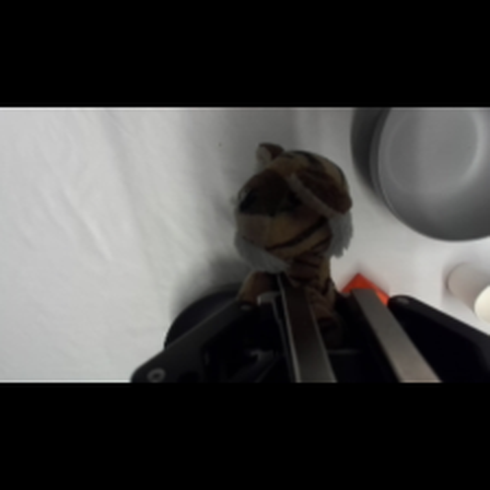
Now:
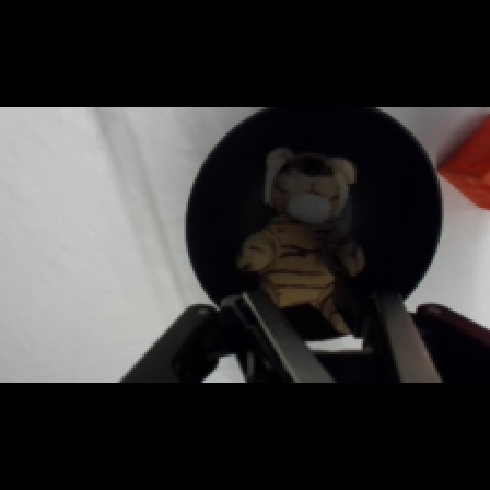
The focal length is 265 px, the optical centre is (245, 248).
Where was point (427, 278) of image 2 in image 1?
hidden
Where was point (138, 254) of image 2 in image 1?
[129, 349]
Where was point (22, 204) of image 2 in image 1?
[45, 315]
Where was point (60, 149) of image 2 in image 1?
[77, 283]
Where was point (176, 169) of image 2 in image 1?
[158, 297]
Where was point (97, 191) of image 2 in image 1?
[102, 309]
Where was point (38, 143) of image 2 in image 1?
[62, 278]
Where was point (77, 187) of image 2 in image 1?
[87, 306]
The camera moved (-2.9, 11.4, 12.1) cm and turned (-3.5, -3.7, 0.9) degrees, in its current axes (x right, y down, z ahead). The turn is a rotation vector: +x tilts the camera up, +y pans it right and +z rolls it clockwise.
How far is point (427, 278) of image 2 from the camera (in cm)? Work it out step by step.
In image 1: hidden, so can't triangulate
Depth ≈ 25.3 cm
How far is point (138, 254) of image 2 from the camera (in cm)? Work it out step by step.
In image 1: (129, 349)
Lens distortion: small
With the camera's turn undone = (129, 349) rotated by (3.5, 3.7, -0.9) degrees = (152, 330)
Shift in y = 330 − 254 = 76 px
Pixels from centre = 330 − 248 = 82 px
Depth = (focal length × move down − pixels from centre × move ahead) ÷ shift = (265 × 11.4 − 82 × 12.1) ÷ 76 = (3021 − 992.2) ÷ 76 = 2028.8 ÷ 76 = 26.7 cm
